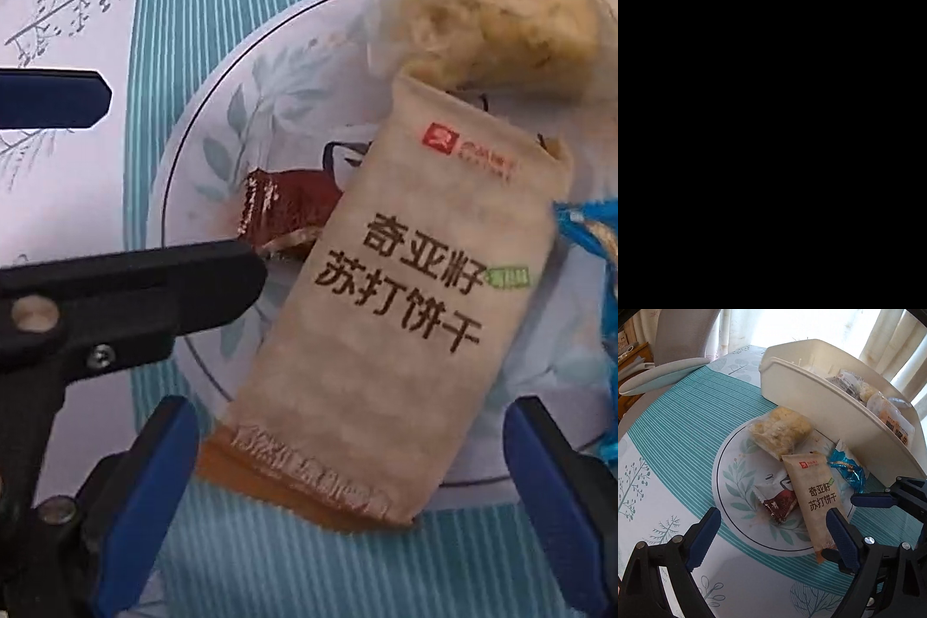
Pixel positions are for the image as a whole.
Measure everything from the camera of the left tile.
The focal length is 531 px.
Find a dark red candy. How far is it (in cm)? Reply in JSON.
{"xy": [282, 209], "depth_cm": 16.4}
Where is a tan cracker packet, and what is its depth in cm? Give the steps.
Position in the image: (410, 309)
Endpoints: (301, 269), (498, 372)
Span in the image = √((498 - 301)² + (372 - 269)²) = 222 px
True span ≈ 6.0 cm
Depth = focal length × true span / span in the image = 531 × 6.0 / 222 = 14.4 cm
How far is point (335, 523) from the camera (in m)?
0.133
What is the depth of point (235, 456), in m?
0.137
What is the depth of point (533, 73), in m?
0.156
